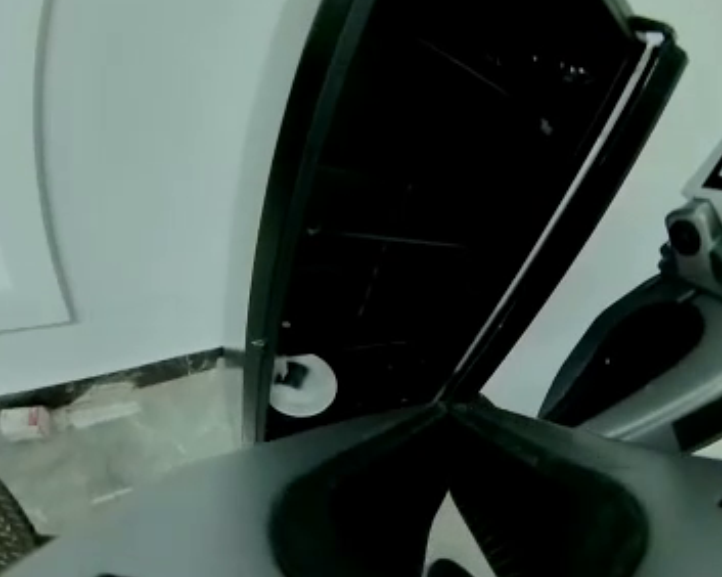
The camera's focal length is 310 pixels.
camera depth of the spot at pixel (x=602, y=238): 59.3 cm
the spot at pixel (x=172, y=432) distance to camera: 70.3 cm
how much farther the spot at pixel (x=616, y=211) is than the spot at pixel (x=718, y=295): 46.8 cm
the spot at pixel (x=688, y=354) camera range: 8.1 cm
